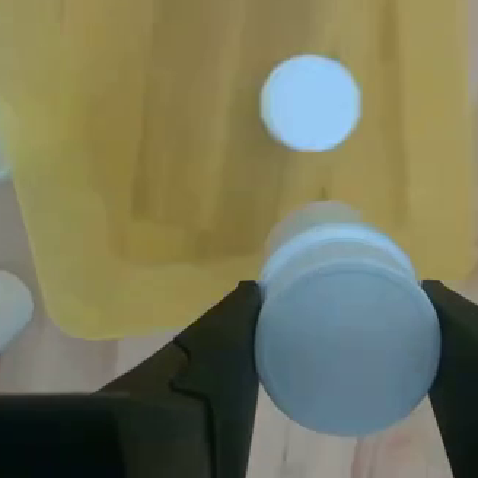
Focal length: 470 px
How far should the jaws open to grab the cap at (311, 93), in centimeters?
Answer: Roughly 3.8 centimetres
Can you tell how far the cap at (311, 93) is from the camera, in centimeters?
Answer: Roughly 18.1 centimetres
